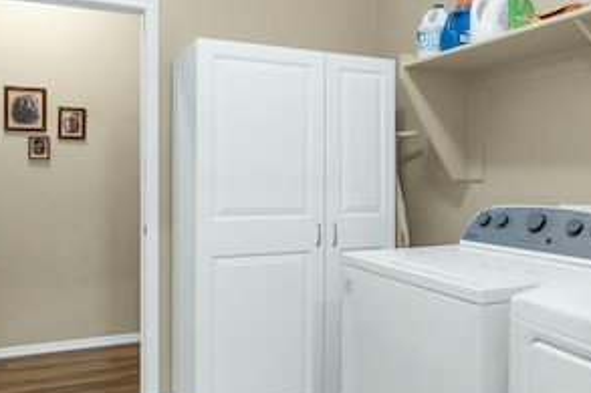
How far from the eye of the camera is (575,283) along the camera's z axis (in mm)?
1146

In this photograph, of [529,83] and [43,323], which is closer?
[529,83]

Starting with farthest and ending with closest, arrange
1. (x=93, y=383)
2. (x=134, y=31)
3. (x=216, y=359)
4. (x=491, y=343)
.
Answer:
(x=134, y=31), (x=93, y=383), (x=216, y=359), (x=491, y=343)

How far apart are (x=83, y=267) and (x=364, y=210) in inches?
87.1

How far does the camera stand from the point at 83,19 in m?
3.87

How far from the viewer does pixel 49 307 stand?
385 centimetres

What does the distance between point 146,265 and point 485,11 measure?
6.45 ft

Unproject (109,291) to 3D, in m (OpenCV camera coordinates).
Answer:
(-1.27, 0.64, 4.01)

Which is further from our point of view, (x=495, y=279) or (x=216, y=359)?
(x=216, y=359)

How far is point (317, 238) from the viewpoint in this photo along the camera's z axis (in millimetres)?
2570

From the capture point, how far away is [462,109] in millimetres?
2550

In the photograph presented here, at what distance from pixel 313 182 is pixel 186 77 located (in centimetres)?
75

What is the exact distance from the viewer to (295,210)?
2.53 meters

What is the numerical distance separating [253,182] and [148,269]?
2.61ft

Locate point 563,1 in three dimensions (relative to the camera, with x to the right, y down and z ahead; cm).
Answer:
(103, -75, 205)

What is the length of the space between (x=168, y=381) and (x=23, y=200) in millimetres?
1709

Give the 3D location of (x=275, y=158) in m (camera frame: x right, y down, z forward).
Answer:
(-0.08, -0.17, 2.49)

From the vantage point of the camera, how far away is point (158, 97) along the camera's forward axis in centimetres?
282

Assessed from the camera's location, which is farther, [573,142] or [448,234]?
[448,234]

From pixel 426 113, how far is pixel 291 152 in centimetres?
62

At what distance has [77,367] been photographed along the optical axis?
3548 mm

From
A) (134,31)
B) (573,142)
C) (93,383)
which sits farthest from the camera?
(134,31)

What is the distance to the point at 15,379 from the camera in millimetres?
3340
